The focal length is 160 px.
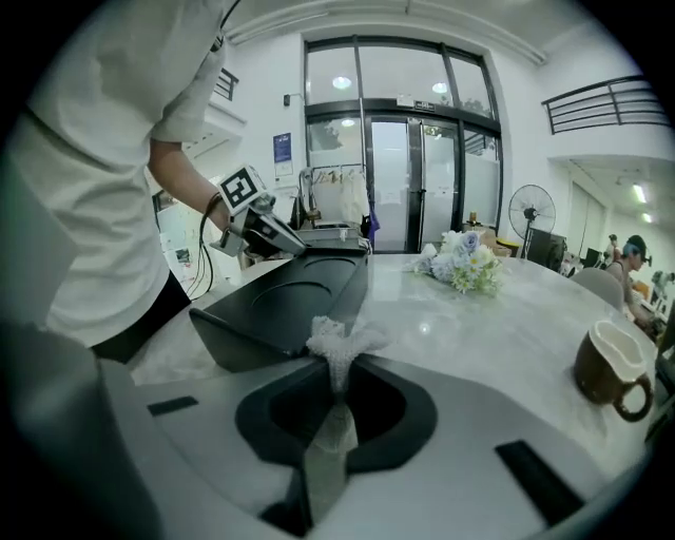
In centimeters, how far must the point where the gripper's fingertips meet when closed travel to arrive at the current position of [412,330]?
14.6

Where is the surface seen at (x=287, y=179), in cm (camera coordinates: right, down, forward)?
(-82.2, -146.2, 216.3)

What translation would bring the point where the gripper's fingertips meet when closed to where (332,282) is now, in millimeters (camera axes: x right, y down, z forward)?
(-3, -45, 77)

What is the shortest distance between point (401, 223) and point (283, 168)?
208.9cm

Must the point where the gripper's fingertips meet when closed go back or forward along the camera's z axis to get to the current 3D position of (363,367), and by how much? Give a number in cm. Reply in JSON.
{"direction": "back", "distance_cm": 2.6}

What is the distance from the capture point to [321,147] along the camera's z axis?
2.143 metres

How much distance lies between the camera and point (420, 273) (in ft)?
1.207

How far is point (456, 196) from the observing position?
7.298 feet

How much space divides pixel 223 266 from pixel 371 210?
2651 mm

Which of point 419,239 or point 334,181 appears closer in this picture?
point 334,181

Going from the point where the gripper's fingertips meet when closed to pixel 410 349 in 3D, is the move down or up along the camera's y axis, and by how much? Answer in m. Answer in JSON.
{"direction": "down", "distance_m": 0.037}

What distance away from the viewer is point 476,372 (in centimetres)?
12.7

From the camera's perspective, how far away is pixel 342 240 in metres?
2.027

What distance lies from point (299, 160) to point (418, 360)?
2.717 meters

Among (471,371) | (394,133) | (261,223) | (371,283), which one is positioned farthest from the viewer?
(394,133)

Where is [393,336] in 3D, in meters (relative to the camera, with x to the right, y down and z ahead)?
(0.069, 0.081, 0.196)

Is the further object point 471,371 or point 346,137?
point 346,137

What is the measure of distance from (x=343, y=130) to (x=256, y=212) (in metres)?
2.818

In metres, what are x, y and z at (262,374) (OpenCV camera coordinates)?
(-0.040, 0.050, 0.068)

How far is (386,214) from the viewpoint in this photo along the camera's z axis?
8.181 ft

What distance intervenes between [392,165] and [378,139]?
0.473 metres

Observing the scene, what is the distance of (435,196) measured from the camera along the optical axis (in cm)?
227.7

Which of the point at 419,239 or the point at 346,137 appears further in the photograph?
the point at 419,239

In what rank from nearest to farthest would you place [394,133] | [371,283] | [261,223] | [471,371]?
[471,371], [261,223], [371,283], [394,133]

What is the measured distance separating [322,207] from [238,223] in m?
2.366

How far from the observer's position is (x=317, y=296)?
156mm

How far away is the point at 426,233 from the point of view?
8.329 feet
